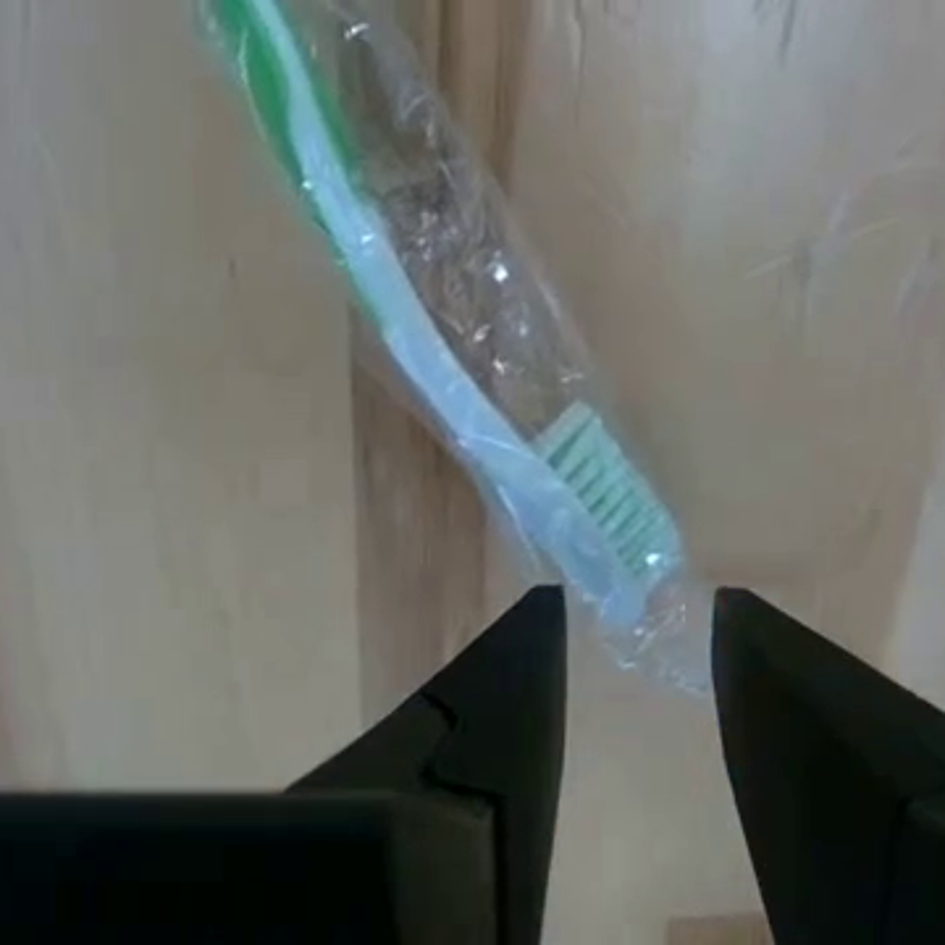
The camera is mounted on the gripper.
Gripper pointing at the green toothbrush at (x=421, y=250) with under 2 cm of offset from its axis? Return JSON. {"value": false}
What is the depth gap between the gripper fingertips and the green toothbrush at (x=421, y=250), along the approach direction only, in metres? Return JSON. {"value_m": 0.015}
